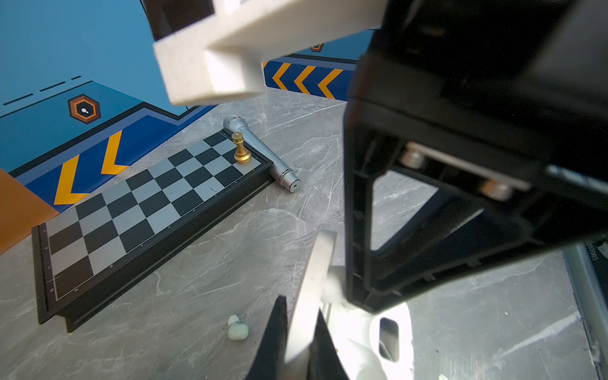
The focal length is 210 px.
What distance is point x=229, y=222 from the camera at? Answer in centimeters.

Somewhere near 33.5 cm.

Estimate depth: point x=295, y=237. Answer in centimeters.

The camera is 30.9 cm from point x=295, y=237.

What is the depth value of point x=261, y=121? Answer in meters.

I'd estimate 0.529 m.

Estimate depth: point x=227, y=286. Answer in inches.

Point x=227, y=286 sits about 10.6 in away.

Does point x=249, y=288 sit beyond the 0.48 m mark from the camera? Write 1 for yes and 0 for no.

0

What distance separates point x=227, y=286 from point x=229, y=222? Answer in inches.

roughly 3.7 in

